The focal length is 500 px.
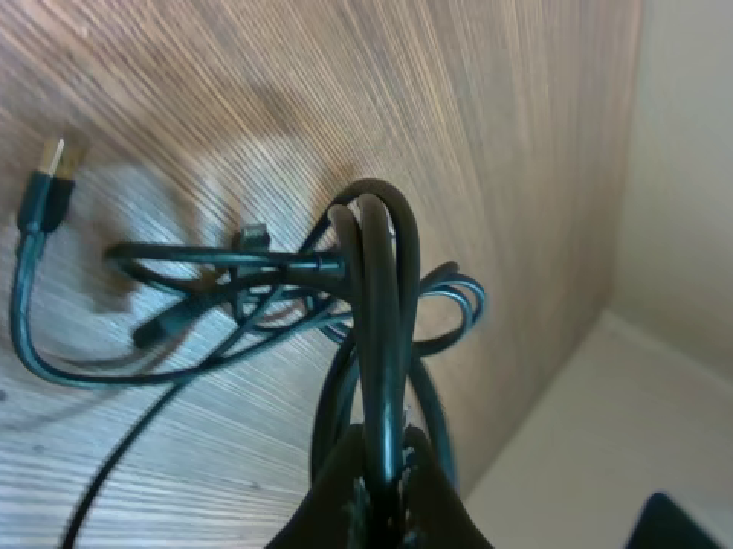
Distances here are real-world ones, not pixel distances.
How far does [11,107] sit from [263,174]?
0.097 meters

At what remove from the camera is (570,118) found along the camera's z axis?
424mm

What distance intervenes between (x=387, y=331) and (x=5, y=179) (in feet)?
0.486

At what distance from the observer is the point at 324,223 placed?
26.9 centimetres

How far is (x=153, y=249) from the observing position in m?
0.206

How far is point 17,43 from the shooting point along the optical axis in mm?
147

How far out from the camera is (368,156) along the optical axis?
0.273 metres

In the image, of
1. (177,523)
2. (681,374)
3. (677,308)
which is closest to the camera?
(177,523)

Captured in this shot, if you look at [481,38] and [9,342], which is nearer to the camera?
[9,342]

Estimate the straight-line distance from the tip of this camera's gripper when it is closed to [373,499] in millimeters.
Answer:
23

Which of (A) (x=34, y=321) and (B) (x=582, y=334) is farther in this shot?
(B) (x=582, y=334)

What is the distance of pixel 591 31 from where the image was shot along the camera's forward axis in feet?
1.242

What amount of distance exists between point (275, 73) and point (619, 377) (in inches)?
34.13

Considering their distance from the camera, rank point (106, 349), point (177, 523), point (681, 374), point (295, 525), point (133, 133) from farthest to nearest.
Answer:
point (681, 374) > point (177, 523) > point (106, 349) > point (133, 133) > point (295, 525)

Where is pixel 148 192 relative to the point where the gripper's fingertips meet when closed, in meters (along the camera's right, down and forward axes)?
(-0.088, -0.066, 0.101)

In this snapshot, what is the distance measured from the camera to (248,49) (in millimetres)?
195

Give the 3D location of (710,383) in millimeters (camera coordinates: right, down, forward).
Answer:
(587, 186, 812)

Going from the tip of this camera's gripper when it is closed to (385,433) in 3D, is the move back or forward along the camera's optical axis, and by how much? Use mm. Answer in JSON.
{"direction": "back", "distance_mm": 20}

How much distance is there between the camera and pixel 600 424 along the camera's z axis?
84.6cm

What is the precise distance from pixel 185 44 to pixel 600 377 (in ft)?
2.944

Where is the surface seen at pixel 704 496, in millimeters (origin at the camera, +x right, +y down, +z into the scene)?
(534, 351, 750)

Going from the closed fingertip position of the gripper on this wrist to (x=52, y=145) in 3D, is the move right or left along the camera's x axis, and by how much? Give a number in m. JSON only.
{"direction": "left", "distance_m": 0.106}

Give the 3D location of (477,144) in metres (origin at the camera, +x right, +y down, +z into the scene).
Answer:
(0.077, -0.091, 0.342)

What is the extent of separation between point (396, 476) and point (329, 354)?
0.269m

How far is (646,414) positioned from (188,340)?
840 millimetres

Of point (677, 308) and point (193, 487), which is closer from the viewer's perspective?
point (193, 487)

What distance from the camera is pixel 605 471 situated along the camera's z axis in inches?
31.99
